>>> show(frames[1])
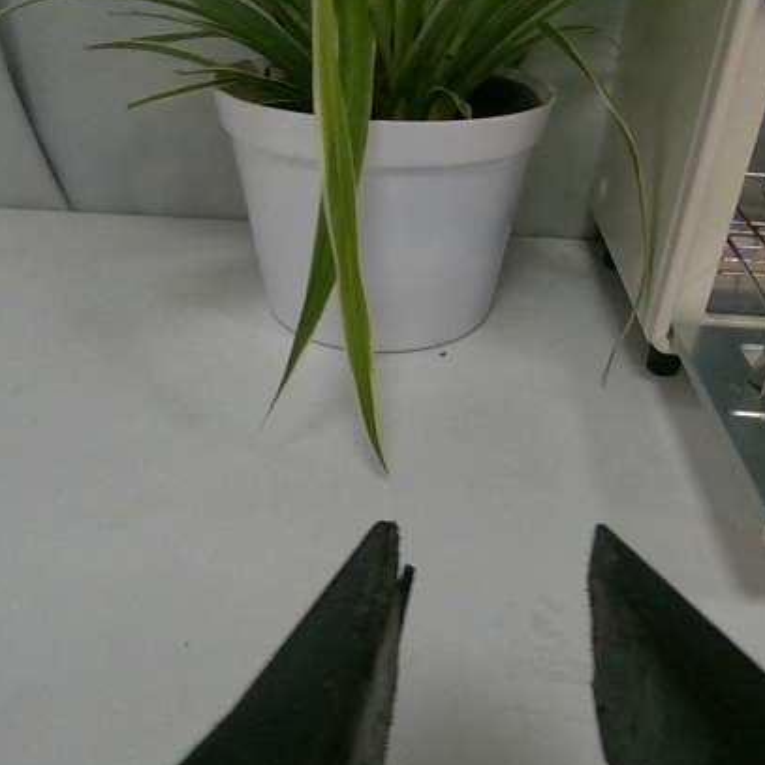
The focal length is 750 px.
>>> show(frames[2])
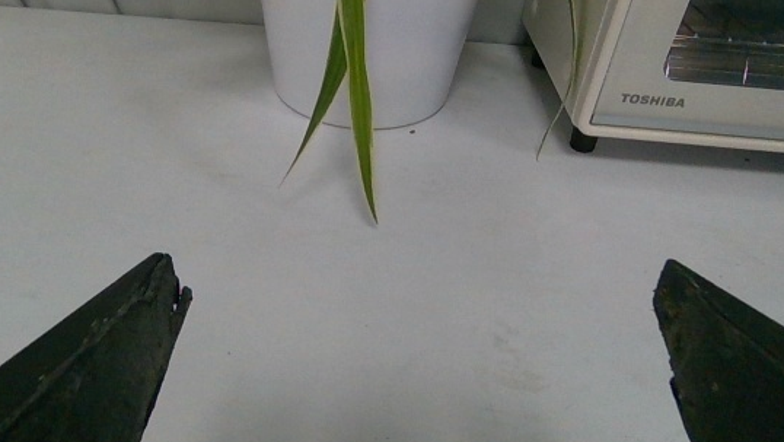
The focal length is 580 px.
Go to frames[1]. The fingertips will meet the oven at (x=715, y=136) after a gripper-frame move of five inches right, zero inches up and ten inches forward.
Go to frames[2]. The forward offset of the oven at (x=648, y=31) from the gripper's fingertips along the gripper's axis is ten inches.
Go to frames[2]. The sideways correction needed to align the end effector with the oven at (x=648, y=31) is six inches right.
